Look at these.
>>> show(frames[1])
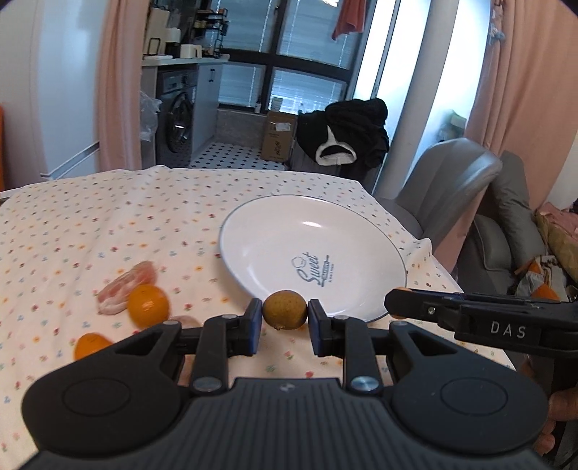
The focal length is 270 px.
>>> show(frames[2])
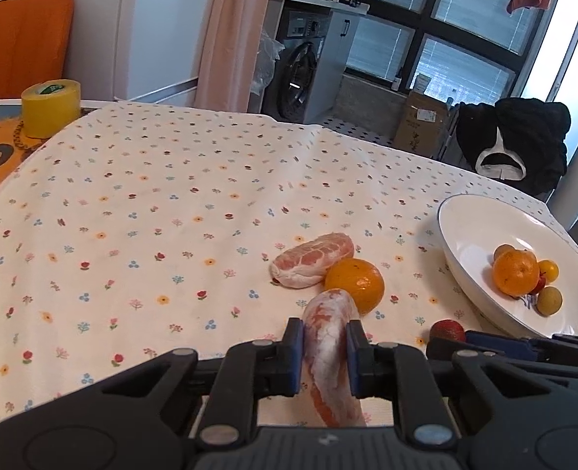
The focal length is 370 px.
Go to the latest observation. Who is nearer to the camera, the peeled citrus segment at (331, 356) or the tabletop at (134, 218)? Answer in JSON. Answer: {"value": "peeled citrus segment"}
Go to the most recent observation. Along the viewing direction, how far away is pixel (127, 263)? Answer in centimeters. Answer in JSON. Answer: {"value_cm": 23.3}
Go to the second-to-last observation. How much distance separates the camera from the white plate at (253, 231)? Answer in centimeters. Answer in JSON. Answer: {"value_cm": 30.8}
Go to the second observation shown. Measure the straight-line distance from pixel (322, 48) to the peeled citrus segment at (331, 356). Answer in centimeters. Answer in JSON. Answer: {"value_cm": 213.6}
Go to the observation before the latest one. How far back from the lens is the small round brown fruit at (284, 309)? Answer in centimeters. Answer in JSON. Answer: {"value_cm": 14.1}
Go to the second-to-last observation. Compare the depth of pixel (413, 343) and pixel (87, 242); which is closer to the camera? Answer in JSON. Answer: {"value": "pixel (413, 343)"}
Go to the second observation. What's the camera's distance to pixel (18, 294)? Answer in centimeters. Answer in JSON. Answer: {"value_cm": 18.2}
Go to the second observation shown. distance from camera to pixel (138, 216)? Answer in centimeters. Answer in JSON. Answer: {"value_cm": 27.3}
